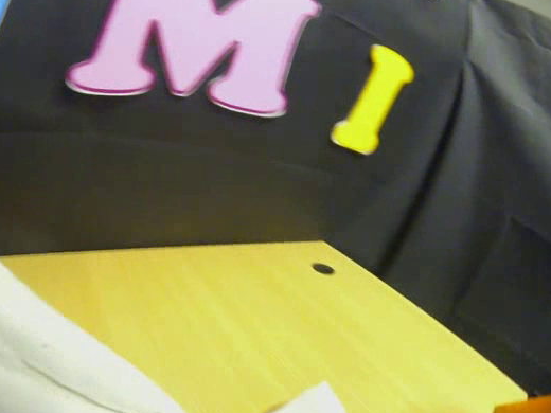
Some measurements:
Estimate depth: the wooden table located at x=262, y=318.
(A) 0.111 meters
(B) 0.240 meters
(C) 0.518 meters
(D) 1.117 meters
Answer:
(C)
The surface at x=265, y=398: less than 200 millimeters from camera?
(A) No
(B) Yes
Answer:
(A)
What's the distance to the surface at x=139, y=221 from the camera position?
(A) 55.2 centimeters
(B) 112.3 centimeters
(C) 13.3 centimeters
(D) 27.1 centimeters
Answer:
(A)
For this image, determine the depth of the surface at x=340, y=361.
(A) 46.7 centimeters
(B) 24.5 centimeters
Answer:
(A)
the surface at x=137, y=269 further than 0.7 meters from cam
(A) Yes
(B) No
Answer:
(B)
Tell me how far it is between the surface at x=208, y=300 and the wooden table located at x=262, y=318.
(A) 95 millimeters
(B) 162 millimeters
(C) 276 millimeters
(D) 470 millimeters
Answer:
(A)
